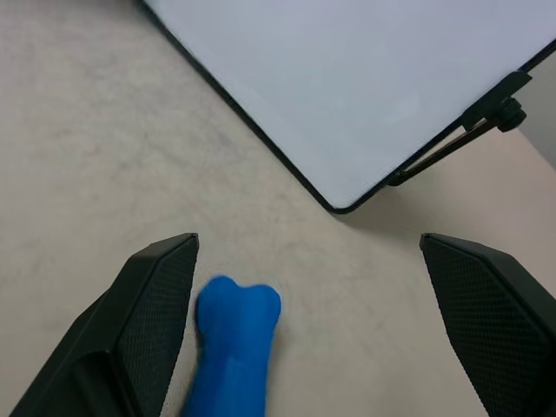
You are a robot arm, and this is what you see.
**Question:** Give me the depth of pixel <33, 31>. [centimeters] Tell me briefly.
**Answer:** In camera coordinates, pixel <33, 31> has a depth of 17.8 cm.

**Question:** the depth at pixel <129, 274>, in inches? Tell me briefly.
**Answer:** Seen from the camera, pixel <129, 274> lies at a depth of 2.8 in.

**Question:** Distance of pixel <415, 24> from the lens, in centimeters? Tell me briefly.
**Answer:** From the viewpoint of this photo, pixel <415, 24> is 17.0 cm away.

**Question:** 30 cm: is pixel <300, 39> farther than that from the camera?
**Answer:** No.

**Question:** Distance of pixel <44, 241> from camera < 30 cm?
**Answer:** Yes.

